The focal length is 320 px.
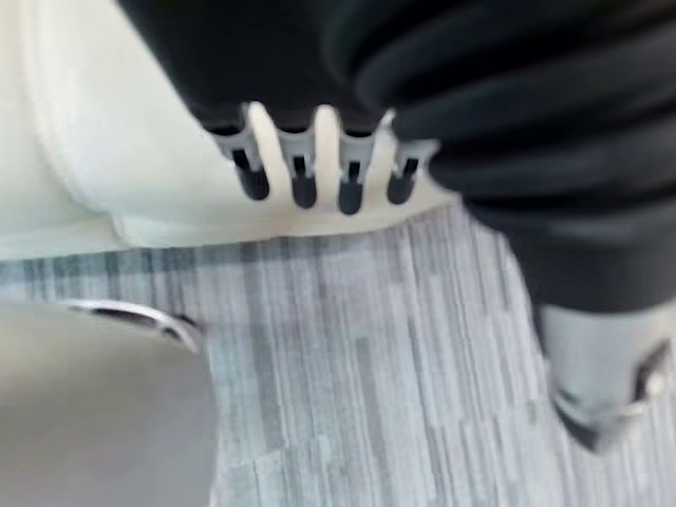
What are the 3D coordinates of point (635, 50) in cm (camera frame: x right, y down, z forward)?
(5.5, -4.1, 6.0)

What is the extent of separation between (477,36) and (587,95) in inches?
1.11

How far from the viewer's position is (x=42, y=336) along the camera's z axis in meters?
0.14

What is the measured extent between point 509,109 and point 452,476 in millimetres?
770

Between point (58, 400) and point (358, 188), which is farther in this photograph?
point (358, 188)

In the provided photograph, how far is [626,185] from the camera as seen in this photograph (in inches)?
3.15

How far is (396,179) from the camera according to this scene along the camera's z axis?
0.19 meters

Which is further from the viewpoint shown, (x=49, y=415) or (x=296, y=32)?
(x=49, y=415)

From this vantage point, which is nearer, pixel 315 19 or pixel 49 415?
pixel 315 19

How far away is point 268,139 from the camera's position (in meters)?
0.22

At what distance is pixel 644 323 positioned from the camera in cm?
11.2

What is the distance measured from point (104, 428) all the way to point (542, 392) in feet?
2.86

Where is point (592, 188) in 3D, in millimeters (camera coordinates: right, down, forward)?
(63, -19, 83)

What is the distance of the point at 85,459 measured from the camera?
13.4 centimetres

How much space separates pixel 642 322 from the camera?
0.367ft

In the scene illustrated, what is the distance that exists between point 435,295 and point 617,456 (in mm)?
699

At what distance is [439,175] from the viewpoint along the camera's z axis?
100 mm

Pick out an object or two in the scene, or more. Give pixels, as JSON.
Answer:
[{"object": "cream upholstery", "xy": [117, 136]}]
